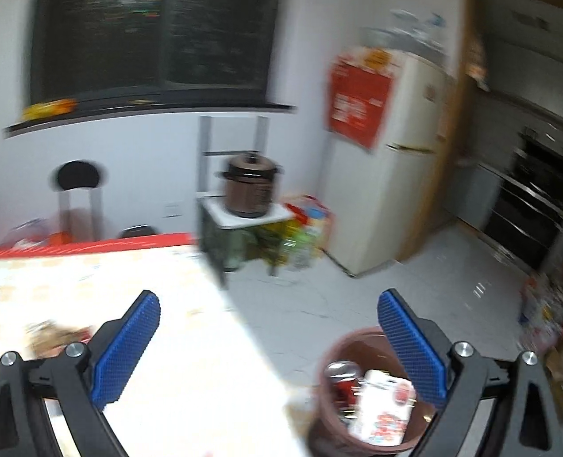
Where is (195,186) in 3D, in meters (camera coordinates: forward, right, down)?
(1.471, -0.481, -0.234)

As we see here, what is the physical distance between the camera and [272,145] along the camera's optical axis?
1.592 metres

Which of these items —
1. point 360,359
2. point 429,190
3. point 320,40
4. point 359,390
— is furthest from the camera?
point 429,190

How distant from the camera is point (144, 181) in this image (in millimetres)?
1287

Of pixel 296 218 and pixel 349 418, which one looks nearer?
pixel 349 418

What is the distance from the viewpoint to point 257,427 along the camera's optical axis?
257 millimetres

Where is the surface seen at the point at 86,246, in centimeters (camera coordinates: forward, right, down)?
(50.6, -44.1, 4.7)

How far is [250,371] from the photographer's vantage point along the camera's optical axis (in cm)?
32.1

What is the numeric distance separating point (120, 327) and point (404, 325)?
0.101 meters

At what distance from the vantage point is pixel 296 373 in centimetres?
108.6

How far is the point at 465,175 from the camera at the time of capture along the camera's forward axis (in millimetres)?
2220

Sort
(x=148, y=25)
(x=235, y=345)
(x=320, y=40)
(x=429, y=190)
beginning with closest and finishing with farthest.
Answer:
(x=235, y=345), (x=148, y=25), (x=320, y=40), (x=429, y=190)

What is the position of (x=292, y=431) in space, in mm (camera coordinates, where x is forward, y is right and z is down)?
(253, 16, 237)

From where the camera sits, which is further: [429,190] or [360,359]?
[429,190]

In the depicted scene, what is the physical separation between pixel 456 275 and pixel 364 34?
6.176 ft

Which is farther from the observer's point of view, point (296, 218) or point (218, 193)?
point (296, 218)

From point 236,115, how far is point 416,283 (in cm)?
160.4

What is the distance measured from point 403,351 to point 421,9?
2091 millimetres

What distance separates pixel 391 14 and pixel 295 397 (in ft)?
5.584

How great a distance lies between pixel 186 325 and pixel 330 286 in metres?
1.320

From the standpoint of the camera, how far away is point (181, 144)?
129.5 cm

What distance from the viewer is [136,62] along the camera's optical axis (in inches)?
40.53

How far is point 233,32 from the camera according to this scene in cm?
122.6
